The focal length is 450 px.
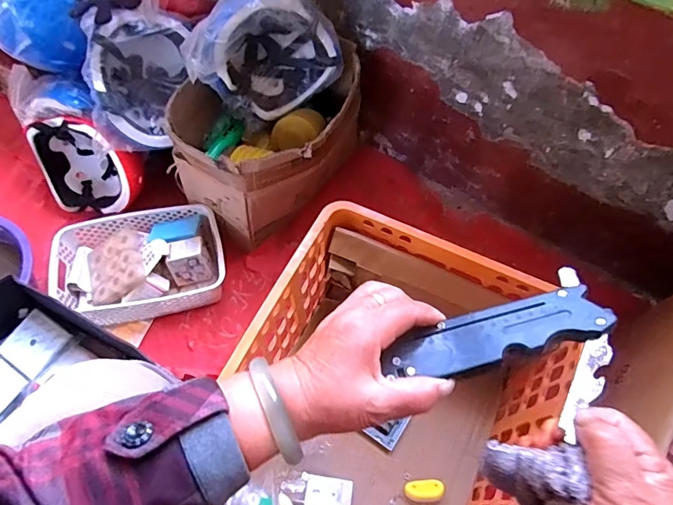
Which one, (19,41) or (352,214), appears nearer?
(352,214)

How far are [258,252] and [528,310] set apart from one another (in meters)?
0.68

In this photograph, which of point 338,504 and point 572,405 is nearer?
point 572,405

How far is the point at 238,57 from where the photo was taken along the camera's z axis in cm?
82.6

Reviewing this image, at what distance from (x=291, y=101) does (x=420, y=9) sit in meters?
0.28

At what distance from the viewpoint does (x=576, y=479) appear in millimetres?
249

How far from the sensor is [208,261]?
33.57 inches

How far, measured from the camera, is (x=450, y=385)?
30.2cm

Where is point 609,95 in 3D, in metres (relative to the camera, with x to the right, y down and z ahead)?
(0.417, -0.240, 0.690)

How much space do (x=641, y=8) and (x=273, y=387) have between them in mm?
661

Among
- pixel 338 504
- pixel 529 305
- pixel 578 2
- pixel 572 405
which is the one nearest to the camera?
pixel 572 405

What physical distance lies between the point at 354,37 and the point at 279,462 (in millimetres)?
777

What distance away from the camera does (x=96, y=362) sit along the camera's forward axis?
2.512 ft

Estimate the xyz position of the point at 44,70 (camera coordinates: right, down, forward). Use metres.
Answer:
(-0.542, -0.338, 0.837)

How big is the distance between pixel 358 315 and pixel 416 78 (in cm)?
68.9

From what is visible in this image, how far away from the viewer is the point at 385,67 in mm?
887

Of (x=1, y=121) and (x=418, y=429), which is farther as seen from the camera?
(x=1, y=121)

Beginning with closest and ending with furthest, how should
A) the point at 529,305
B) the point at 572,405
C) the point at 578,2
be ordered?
the point at 572,405 → the point at 529,305 → the point at 578,2

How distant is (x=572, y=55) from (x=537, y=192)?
0.30 m

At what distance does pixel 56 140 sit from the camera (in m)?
0.90

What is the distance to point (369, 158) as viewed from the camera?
1.06 metres

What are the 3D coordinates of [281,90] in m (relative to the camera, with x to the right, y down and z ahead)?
(-0.106, -0.315, 0.878)

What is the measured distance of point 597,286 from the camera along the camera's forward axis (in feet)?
3.17
